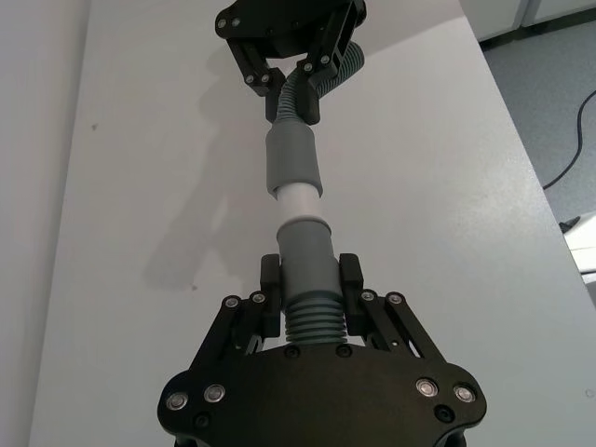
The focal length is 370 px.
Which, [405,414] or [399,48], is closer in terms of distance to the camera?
[405,414]

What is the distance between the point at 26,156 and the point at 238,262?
9.88 inches

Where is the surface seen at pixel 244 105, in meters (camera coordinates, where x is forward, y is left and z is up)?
(0.409, 0.059, 0.133)

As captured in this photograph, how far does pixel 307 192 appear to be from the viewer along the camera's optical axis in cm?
18.4

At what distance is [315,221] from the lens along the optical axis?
0.176 m

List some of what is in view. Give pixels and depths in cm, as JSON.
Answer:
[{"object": "white stub", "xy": [300, 207], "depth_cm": 17.9}]

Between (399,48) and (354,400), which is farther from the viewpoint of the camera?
(399,48)

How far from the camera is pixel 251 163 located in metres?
0.378

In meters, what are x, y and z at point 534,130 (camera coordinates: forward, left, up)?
(1.189, -0.777, 0.308)

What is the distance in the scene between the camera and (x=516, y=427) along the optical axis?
24.2 centimetres

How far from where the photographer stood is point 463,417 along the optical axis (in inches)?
3.91

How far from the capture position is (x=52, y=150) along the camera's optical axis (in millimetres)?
411

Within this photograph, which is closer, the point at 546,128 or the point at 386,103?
the point at 386,103

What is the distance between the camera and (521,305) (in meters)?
0.276

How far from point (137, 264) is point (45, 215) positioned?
0.417ft

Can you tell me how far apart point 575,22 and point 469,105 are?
146.4 centimetres

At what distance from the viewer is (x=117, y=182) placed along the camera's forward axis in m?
0.393

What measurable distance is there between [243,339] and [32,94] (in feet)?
1.362
